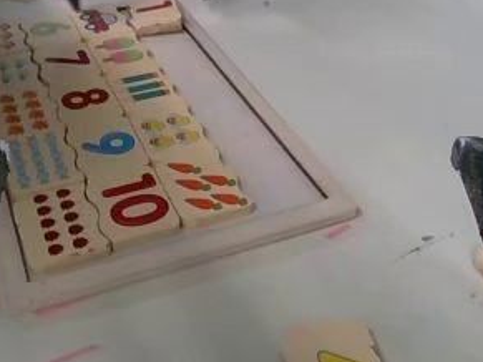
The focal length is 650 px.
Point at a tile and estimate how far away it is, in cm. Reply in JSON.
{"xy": [57, 221], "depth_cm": 23.3}
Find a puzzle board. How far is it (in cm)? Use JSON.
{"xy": [223, 130], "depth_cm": 28.0}
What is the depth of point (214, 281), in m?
0.217
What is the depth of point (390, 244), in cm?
22.9
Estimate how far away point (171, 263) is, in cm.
22.1
